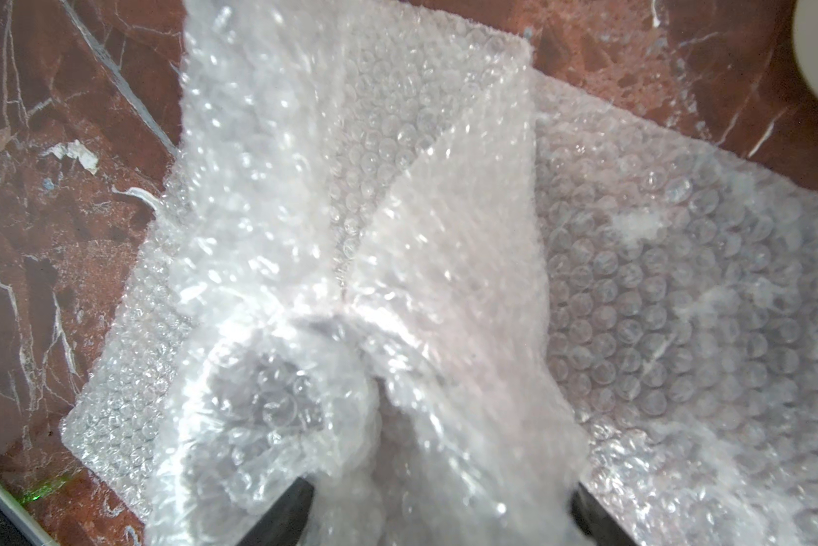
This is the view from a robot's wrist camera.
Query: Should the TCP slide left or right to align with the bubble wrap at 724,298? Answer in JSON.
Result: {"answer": "right"}
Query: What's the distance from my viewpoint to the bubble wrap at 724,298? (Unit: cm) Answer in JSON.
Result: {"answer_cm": 13.2}
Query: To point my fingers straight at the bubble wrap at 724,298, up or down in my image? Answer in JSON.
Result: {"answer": "up"}
